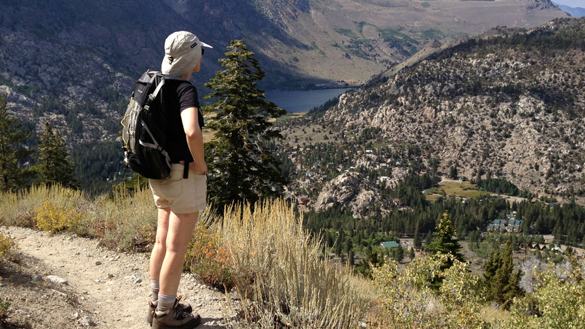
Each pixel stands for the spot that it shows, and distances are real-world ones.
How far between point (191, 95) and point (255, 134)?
10.8 metres

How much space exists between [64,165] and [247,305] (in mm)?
31854

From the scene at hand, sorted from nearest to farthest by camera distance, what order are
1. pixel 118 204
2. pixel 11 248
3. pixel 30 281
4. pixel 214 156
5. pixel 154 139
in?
pixel 154 139, pixel 30 281, pixel 11 248, pixel 118 204, pixel 214 156

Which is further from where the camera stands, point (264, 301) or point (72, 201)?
point (72, 201)

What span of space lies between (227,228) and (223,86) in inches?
377

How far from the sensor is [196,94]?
2.99 metres

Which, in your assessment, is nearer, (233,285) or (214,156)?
(233,285)

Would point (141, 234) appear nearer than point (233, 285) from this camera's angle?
No

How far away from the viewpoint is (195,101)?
2.98m

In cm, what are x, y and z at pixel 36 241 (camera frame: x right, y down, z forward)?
(-404, 121, 657)

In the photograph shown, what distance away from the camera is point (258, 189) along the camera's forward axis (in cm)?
1367

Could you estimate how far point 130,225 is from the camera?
19.7 feet

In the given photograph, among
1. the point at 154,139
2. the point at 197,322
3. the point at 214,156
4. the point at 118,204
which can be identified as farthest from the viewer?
the point at 214,156

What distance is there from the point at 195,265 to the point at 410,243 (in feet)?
262

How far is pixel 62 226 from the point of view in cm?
692

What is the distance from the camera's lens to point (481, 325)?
384cm

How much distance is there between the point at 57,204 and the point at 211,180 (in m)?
5.84

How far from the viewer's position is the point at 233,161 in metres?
13.2

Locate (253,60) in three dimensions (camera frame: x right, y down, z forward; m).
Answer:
(-1.31, -3.45, 13.87)

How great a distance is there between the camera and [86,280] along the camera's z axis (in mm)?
4930

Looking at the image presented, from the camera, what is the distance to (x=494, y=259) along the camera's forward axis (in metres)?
33.1

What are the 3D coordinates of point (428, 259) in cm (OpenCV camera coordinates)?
(146, 102, 446)

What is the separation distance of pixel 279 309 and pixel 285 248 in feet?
2.65
